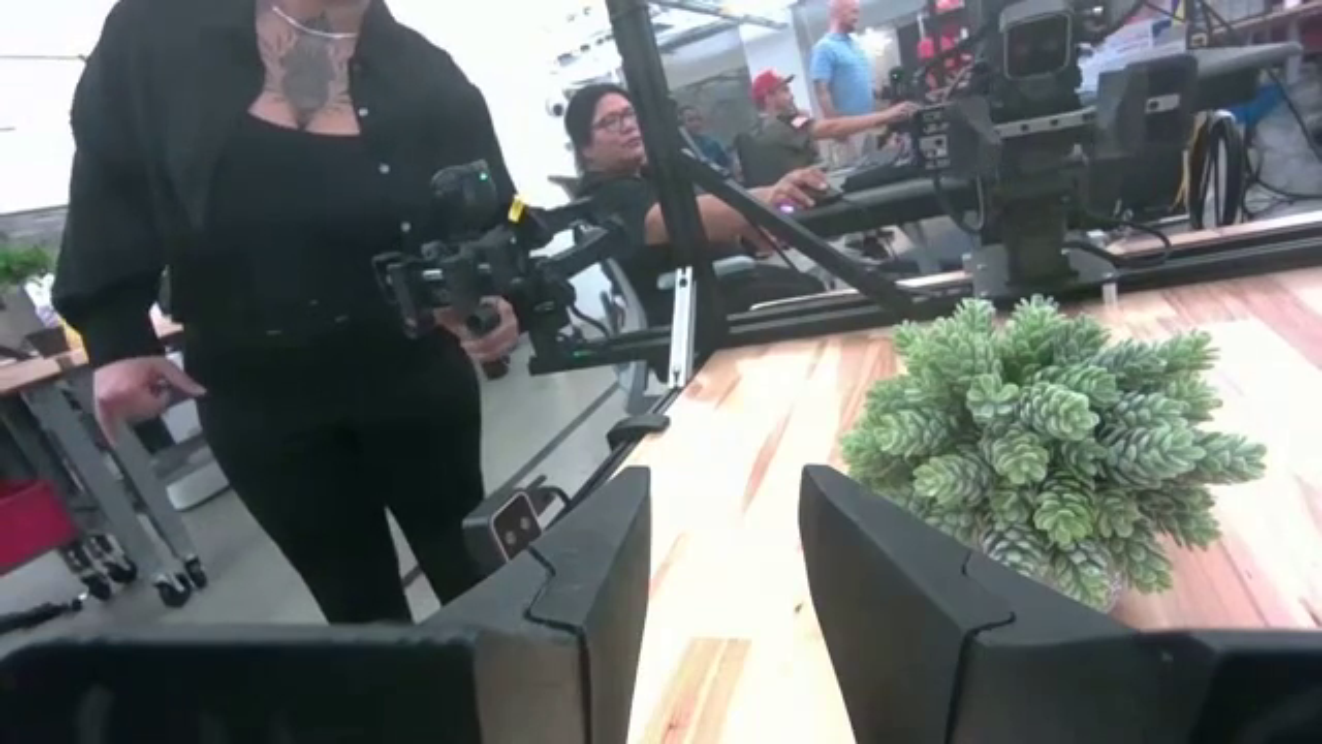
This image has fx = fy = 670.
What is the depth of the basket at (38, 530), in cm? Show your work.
Real size ≈ 23.3 cm
Opposite edges: (39, 482), (39, 554)
Apparent size = 554 − 482 = 72 px
Depth = focal length × real size ÷ apparent size = 670 × 23.3 ÷ 72 = 216.8 cm
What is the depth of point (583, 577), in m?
0.068
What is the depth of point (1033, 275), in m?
0.669
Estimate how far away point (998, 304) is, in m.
0.675
